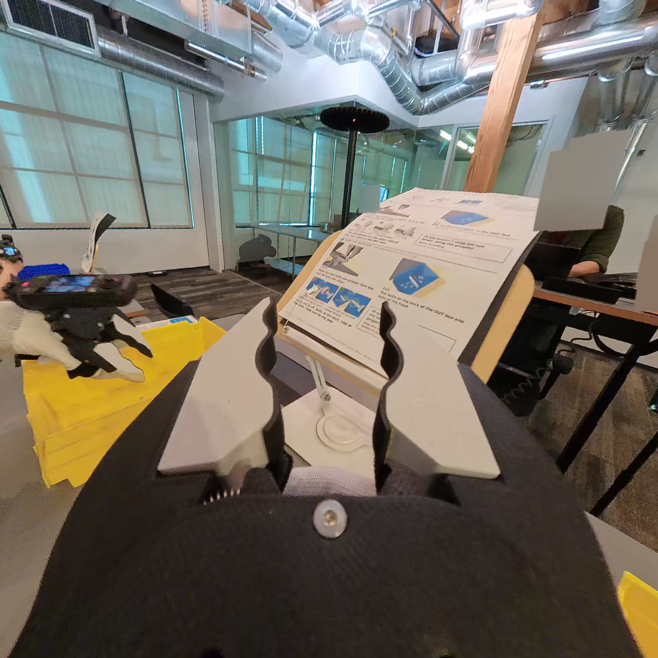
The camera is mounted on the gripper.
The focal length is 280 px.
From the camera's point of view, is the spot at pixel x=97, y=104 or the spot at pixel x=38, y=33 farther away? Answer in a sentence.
Of the spot at pixel x=38, y=33 and the spot at pixel x=97, y=104, the camera is farther from the spot at pixel x=97, y=104.
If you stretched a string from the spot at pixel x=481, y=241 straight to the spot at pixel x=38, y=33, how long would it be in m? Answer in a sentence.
Taking depth into account, the spot at pixel x=481, y=241 and the spot at pixel x=38, y=33 are 4.7 meters apart.
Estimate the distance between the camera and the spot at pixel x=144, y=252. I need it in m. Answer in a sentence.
From the viewpoint of this photo, the spot at pixel x=144, y=252 is 4.6 meters away.
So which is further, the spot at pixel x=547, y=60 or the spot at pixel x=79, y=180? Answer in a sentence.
Of the spot at pixel x=547, y=60 and the spot at pixel x=79, y=180, the more distant from the viewpoint is the spot at pixel x=79, y=180.
